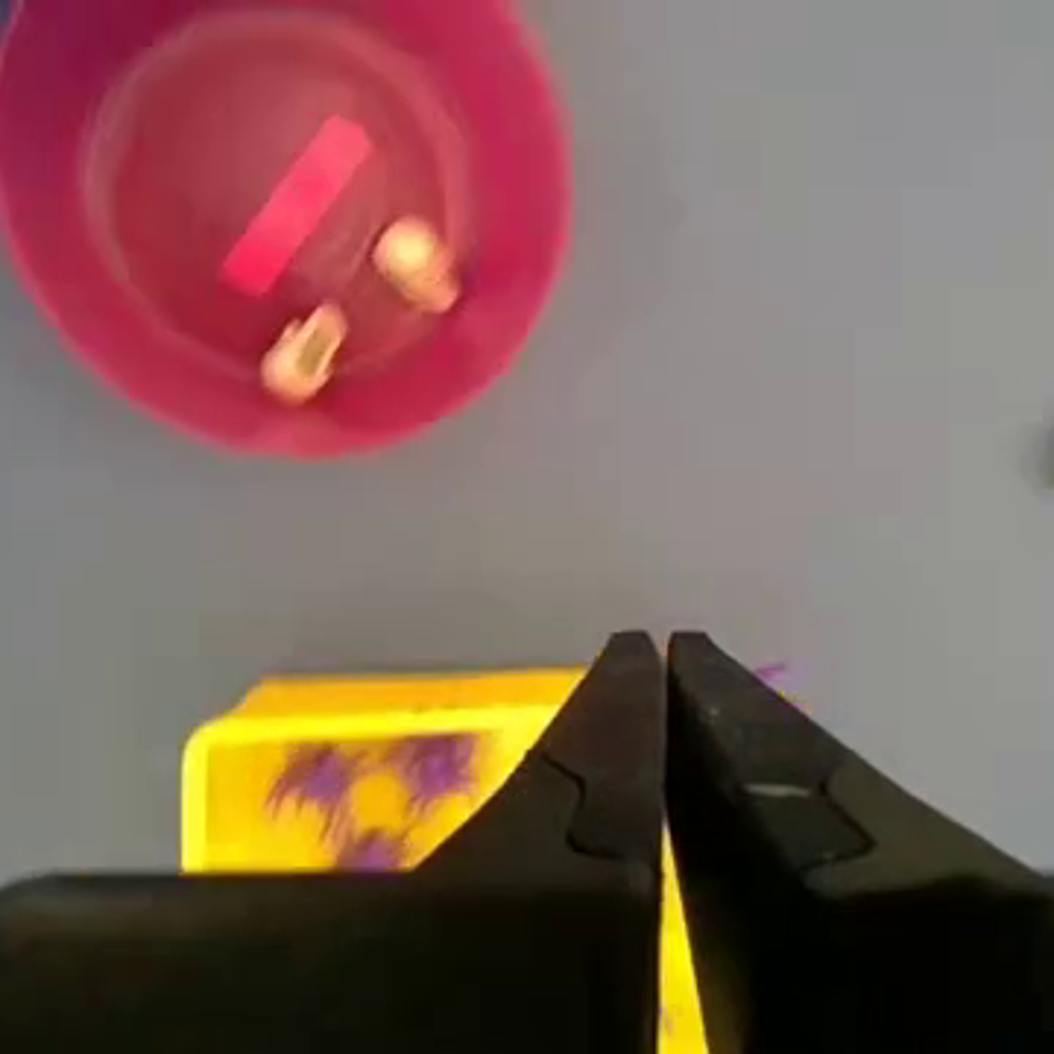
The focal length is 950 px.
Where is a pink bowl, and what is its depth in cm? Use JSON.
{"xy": [276, 203], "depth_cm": 23.5}
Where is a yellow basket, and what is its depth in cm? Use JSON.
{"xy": [393, 783], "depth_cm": 27.7}
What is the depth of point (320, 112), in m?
0.234
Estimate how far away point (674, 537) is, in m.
0.294
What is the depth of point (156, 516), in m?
0.245
